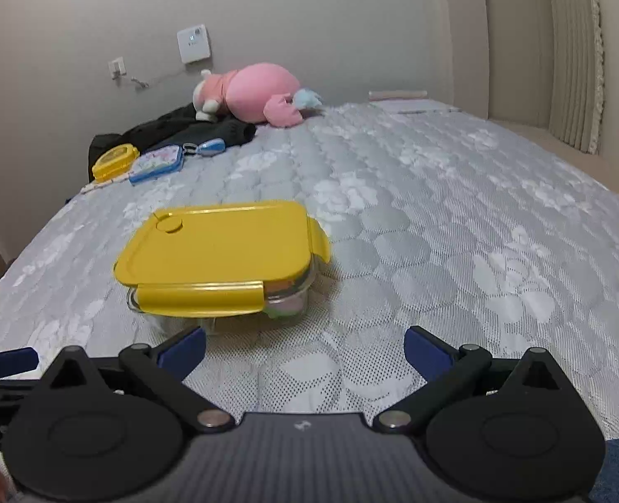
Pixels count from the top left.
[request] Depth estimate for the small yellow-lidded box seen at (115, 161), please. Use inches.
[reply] 30.0 inches
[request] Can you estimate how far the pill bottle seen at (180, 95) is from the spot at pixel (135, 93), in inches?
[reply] pill bottle not found
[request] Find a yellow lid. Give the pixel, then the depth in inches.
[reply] (221, 250), 11.2 inches
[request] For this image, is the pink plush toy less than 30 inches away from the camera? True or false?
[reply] false
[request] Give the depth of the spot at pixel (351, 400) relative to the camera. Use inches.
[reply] 8.7 inches
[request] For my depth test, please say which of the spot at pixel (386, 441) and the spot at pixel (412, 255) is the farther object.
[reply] the spot at pixel (412, 255)
